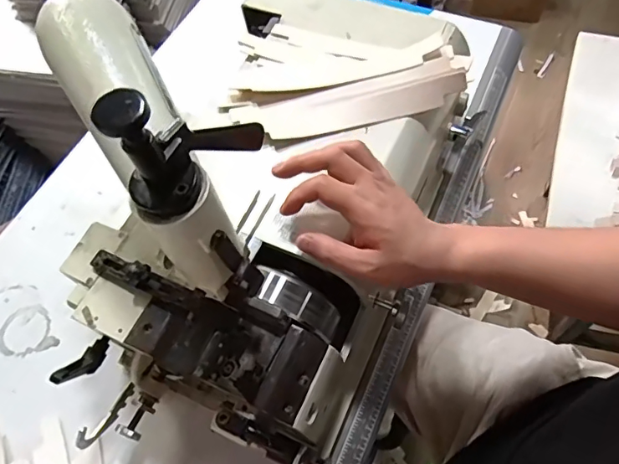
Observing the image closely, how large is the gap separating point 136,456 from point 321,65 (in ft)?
1.454

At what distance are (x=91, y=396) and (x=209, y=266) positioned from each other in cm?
30.4

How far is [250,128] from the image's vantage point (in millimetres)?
338

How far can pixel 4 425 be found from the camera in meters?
0.519

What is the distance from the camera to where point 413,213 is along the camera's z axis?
16.09 inches

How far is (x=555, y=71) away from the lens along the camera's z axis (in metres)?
1.638

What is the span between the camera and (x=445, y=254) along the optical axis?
40.0 cm

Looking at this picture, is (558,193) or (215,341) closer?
(215,341)

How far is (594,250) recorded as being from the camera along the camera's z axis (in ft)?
1.258

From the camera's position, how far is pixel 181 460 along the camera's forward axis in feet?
1.605

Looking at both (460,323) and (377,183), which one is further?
(460,323)

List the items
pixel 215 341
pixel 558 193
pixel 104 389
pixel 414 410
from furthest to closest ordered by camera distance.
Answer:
pixel 558 193
pixel 414 410
pixel 104 389
pixel 215 341

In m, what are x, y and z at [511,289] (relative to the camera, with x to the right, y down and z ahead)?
(0.173, 0.049, 0.412)

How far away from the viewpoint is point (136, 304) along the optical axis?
42.7cm

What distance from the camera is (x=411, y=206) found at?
416mm

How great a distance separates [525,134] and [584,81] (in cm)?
59.0

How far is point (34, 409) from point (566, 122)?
0.896 m

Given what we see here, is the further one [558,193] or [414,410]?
[558,193]

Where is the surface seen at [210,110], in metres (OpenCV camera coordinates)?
(-0.102, -0.127, 0.512)

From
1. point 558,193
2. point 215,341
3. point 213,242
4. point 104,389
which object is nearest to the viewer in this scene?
point 213,242

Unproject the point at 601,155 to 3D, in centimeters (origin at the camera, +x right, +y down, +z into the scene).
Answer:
(52.0, -13.6, 84.3)

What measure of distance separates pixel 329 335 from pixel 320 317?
18mm

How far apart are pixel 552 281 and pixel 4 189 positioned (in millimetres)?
1439
